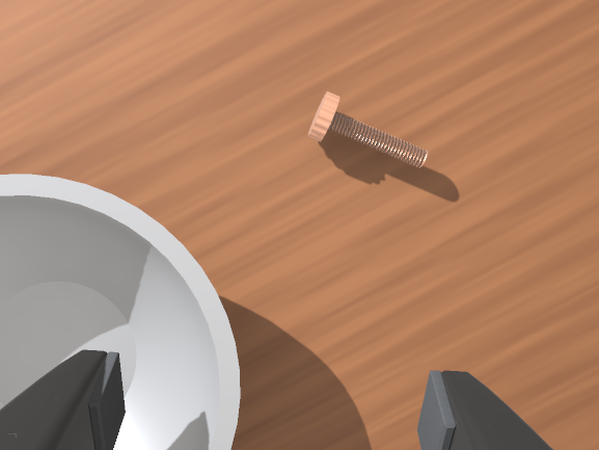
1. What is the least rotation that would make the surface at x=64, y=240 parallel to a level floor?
About 42 degrees.
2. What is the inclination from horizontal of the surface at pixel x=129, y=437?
About 38 degrees.
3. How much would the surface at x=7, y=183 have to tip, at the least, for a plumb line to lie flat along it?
About 90 degrees.
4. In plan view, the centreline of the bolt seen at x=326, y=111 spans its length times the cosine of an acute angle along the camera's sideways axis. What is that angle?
About 23 degrees.
